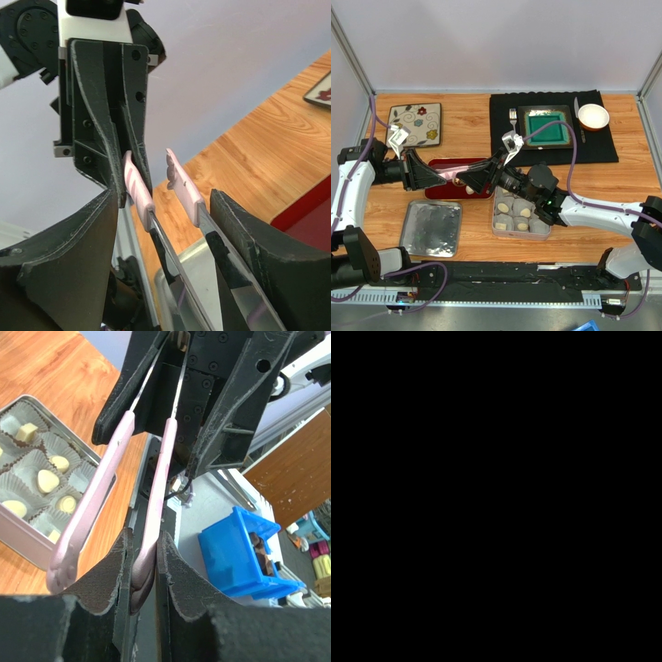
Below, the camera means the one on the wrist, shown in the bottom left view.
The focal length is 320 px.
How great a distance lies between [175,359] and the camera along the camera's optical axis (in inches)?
8.58

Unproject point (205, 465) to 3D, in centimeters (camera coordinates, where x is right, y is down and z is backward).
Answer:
(2.1, -1.7, -17.5)

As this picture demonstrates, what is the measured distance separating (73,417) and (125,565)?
0.530 m

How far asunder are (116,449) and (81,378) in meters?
0.566

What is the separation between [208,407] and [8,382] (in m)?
0.410

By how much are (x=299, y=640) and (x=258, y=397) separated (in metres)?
0.192

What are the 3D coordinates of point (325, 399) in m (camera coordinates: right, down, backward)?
(0.410, -0.250, -0.837)

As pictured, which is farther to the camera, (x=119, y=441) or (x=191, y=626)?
(x=119, y=441)

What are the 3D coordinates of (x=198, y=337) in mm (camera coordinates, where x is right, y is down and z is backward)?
(21, -103, -207)

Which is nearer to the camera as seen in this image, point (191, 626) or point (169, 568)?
point (191, 626)

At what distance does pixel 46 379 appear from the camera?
1.873 feet

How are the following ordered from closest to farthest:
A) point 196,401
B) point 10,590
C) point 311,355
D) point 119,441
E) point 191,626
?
point 191,626 → point 119,441 → point 196,401 → point 10,590 → point 311,355

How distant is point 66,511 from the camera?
42.5cm

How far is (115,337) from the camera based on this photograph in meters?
0.769

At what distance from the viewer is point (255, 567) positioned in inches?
22.33

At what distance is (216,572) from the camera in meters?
0.636

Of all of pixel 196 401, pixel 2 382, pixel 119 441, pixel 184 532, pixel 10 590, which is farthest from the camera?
pixel 184 532

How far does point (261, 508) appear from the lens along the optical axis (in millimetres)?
1055

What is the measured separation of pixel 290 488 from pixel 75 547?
9.103ft

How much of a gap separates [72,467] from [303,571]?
143.63 inches

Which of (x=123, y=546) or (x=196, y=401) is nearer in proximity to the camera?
(x=123, y=546)

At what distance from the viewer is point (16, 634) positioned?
30 mm

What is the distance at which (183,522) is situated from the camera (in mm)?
673
